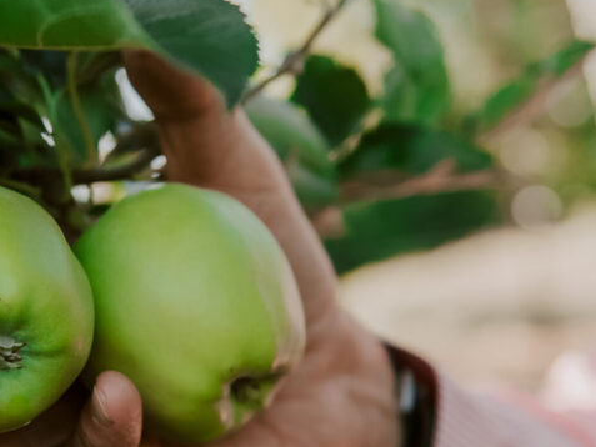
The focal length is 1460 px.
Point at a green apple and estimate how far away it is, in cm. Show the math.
Position in the image: (191, 307)
Edges: (146, 190), (236, 423)
Apparent size = √((236 - 146)² + (423 - 190)²) = 250 px
Physical size ≈ 6.5 cm
Depth = focal length · physical size / apparent size = 1460 · 6.5 / 250 = 38.0 cm
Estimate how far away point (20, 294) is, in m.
0.341
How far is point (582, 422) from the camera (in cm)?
66.0
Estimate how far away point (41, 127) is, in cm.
40.0
